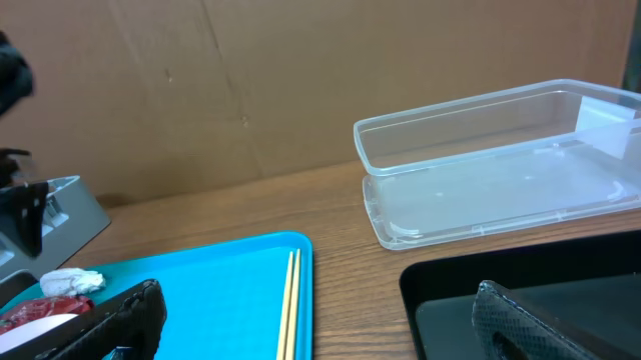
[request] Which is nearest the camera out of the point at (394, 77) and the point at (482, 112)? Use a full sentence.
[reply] In the depth comparison of the point at (394, 77) and the point at (482, 112), the closer one is the point at (482, 112).
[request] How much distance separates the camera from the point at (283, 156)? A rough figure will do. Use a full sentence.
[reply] Measured from the camera, the point at (283, 156) is 633 millimetres away.
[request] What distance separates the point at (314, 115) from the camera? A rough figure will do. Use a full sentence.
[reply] The distance from the camera to the point at (314, 115) comes out to 594 millimetres.
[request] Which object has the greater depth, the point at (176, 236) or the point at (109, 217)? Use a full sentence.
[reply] Measured from the camera, the farther of the point at (176, 236) and the point at (109, 217) is the point at (109, 217).
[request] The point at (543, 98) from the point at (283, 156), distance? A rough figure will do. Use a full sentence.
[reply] The Euclidean distance from the point at (543, 98) to the point at (283, 156) measures 433 millimetres.
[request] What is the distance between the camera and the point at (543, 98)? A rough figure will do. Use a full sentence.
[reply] The point at (543, 98) sits 468 millimetres from the camera.
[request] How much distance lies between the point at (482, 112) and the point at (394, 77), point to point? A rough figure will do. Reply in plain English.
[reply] Straight-line distance, the point at (482, 112) to the point at (394, 77): 158 millimetres.
